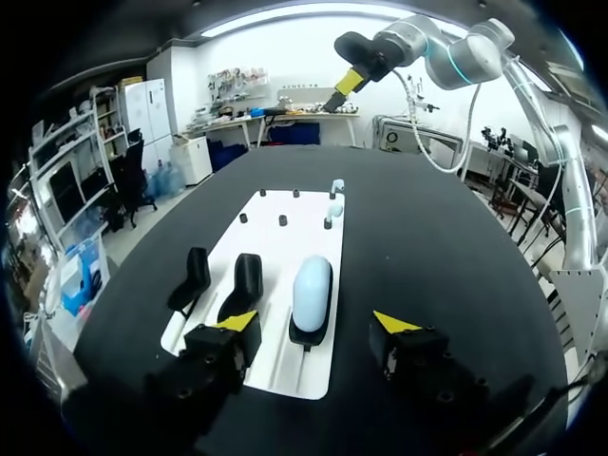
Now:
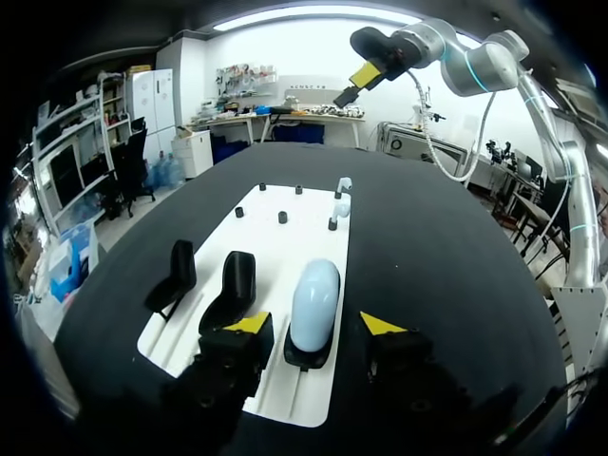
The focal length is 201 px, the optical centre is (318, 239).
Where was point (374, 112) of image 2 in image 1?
[368, 106]
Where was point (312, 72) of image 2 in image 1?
[303, 71]
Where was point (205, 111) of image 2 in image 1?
[200, 118]
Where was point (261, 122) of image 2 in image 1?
[257, 124]
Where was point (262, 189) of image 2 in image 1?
[263, 195]
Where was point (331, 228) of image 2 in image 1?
[326, 227]
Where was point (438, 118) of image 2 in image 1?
[432, 108]
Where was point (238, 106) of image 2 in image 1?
[233, 110]
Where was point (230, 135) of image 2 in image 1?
[226, 139]
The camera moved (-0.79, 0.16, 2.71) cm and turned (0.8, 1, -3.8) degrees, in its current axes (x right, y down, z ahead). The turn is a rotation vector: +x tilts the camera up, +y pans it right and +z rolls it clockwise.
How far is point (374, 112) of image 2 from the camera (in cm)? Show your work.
Match in image 1: (368, 106)
Lens distortion: too large to triangulate
Depth by eye ≈ 235.7 cm
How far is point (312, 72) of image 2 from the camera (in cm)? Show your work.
Match in image 1: (303, 71)
Lens distortion: too large to triangulate
Depth by eye ≈ 219.9 cm
